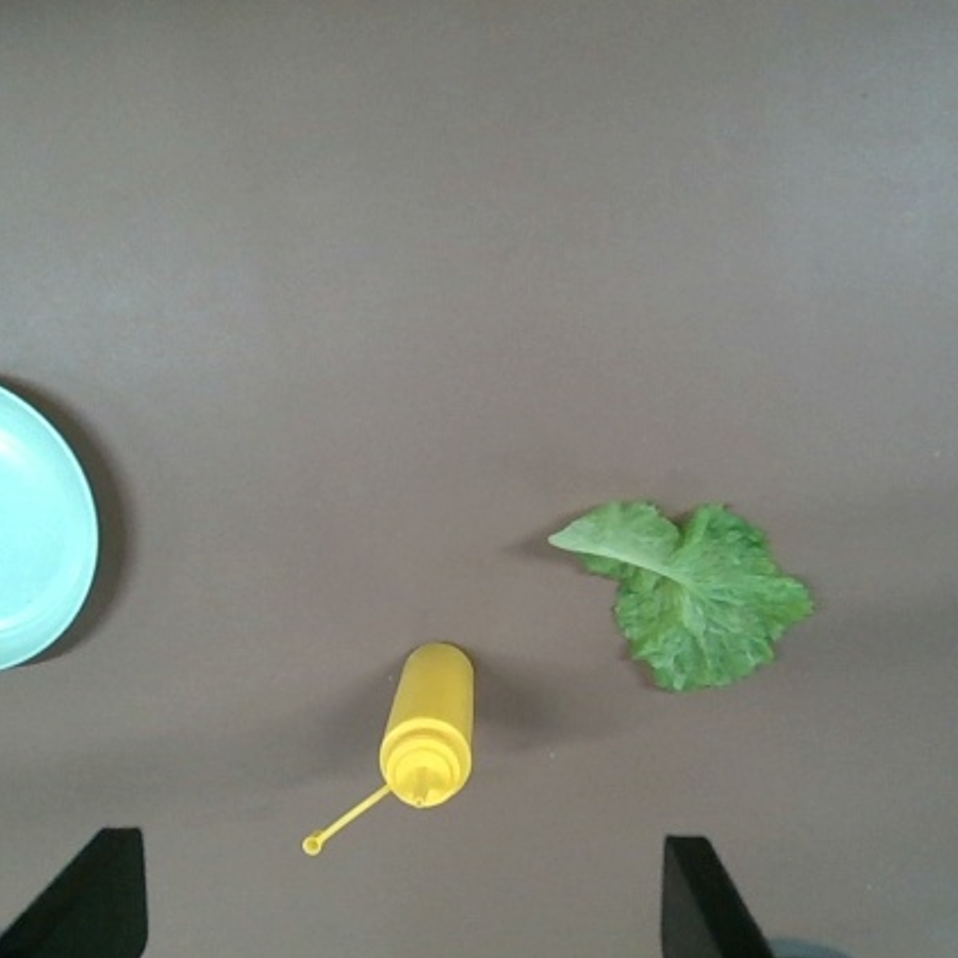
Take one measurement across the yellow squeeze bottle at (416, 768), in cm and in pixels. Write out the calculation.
Physical span ~ 4.6 cm
Edge pixels: (380, 748), (458, 791)
Span in the image = sqrt((458 - 380)**2 + (791 - 748)**2) = 89 px
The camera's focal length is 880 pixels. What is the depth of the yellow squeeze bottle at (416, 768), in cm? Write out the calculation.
Depth = focal length * physical span / span in the image = 880 * 4.6 / 89 = 45.5 cm
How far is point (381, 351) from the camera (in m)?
0.550
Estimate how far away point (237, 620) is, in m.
0.588
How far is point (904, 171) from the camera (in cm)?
52.0
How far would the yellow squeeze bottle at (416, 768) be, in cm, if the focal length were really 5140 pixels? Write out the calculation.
Depth = focal length * physical span / span in the image = 5140 * 4.6 / 89 = 265.7 cm
